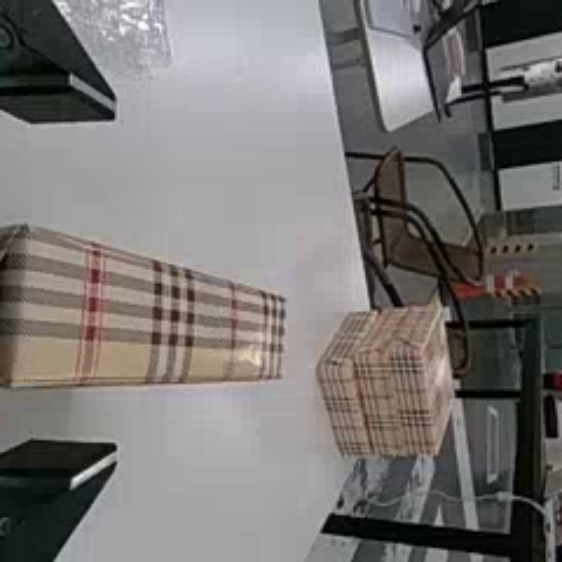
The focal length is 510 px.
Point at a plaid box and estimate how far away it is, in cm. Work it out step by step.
Position in the image: (139, 321)
Endpoints: (105, 247), (105, 385)
Apparent size = 385 - 247 = 138 px
Real size ≈ 2.9 cm
Depth = focal length × real size / apparent size = 510 × 2.9 / 138 = 10.7 cm
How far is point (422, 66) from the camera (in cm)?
143.3
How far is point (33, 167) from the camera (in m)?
0.21
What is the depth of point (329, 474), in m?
0.45
